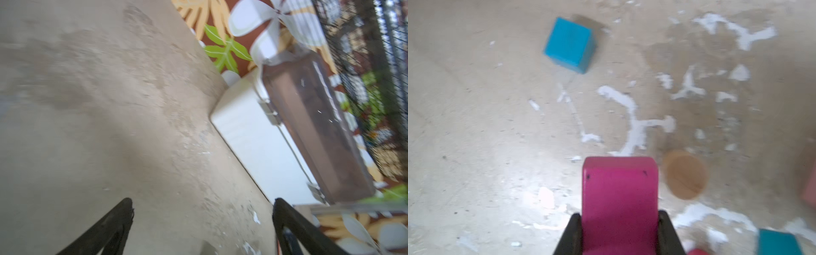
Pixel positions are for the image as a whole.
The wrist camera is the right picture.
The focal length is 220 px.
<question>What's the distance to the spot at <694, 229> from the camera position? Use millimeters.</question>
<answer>approx. 191 millimeters</answer>
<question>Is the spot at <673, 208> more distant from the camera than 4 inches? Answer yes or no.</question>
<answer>yes</answer>
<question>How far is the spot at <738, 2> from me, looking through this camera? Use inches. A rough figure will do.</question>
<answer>approx. 7 inches</answer>
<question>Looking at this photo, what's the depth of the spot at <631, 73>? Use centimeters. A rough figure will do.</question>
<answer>approx. 19 centimeters</answer>
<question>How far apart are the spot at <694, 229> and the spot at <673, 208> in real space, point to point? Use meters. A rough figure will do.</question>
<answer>approx. 0.02 meters</answer>
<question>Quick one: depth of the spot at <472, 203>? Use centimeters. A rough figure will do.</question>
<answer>approx. 20 centimeters</answer>
